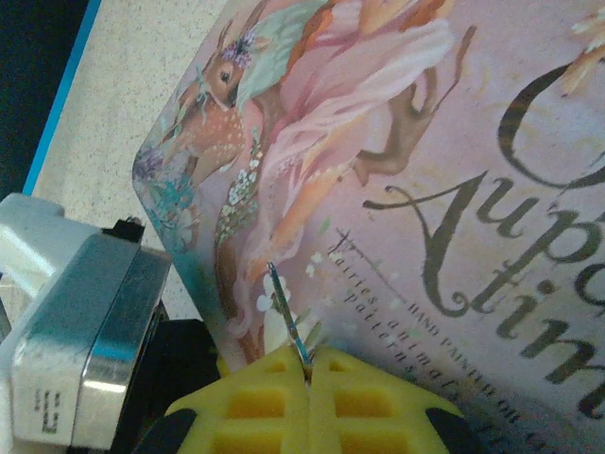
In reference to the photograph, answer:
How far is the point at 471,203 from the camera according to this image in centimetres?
8.1

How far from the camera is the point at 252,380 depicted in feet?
0.242

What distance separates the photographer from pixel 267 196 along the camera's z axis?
0.394 feet

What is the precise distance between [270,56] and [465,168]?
82mm

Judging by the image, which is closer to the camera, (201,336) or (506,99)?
(506,99)

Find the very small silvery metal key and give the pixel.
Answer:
(285,317)

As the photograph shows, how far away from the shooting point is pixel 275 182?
4.68 inches

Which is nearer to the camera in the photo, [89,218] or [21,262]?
[21,262]

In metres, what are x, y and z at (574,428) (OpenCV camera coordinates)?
(0.048, 0.035, 0.065)

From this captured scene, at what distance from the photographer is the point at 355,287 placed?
0.095 meters

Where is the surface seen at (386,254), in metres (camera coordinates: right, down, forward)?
(0.020, 0.006, 0.092)

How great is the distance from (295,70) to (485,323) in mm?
94

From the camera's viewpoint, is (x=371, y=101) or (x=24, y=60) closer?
(x=371, y=101)

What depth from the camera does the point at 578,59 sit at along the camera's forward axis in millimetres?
74

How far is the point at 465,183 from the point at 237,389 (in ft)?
0.214

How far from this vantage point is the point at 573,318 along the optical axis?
6.7 centimetres

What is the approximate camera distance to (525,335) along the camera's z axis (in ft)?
0.234
